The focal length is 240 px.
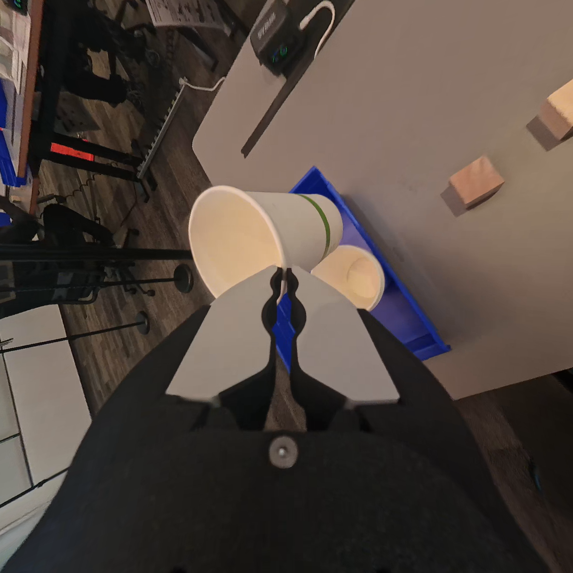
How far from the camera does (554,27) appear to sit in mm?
260

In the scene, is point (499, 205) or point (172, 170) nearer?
point (499, 205)

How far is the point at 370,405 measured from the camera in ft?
0.204

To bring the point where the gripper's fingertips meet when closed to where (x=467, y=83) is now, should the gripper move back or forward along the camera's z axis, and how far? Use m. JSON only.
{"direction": "forward", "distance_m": 0.162}

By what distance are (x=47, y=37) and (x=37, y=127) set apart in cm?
46.6

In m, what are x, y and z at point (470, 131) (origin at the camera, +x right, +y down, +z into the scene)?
(0.236, -0.199, 0.308)

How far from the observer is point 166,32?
5.737 feet

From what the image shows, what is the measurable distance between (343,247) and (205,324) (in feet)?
0.821

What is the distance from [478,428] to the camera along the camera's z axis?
0.961 meters

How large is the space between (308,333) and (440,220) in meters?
0.345

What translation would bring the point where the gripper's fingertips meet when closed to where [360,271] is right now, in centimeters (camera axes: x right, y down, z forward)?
(9.5, -0.9, 16.5)

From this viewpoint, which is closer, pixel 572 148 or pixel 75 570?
pixel 75 570

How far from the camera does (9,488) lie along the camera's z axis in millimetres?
2846

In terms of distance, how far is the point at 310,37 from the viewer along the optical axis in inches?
16.38

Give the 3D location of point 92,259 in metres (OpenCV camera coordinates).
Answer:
(-0.703, -0.097, 0.874)

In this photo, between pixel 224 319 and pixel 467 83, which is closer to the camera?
pixel 224 319

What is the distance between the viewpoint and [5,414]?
123.13 inches

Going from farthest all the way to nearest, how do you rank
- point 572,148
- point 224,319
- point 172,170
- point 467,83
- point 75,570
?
point 172,170
point 467,83
point 572,148
point 224,319
point 75,570

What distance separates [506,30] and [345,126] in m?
0.201

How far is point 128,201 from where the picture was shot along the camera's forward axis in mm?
2403

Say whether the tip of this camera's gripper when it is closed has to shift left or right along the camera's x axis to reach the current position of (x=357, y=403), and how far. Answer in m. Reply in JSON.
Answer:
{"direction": "right", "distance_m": 0.019}

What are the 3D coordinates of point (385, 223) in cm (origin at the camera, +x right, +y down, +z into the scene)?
(15.5, -9.8, 37.7)

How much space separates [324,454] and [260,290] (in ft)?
0.217

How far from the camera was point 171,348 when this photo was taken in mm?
76

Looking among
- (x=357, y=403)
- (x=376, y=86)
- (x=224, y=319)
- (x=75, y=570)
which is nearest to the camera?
(x=75, y=570)

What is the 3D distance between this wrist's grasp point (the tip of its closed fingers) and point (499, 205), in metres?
0.322

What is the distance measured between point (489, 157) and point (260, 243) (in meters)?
0.328
